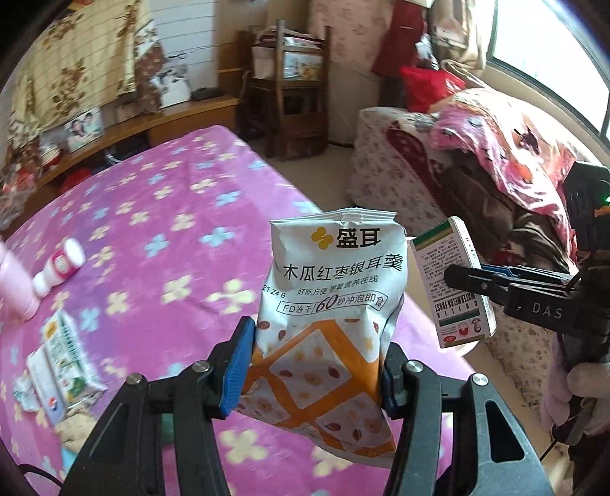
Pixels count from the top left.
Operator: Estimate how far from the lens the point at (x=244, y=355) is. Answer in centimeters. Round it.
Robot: 8 centimeters.
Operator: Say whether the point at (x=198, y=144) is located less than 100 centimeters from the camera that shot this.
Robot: Yep
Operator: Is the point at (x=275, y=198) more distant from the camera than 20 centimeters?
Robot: Yep
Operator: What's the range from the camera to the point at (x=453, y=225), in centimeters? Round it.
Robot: 15 centimeters.
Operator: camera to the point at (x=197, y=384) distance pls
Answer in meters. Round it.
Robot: About 0.06 meters.
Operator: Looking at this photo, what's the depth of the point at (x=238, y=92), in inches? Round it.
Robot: I'd estimate 49 inches.
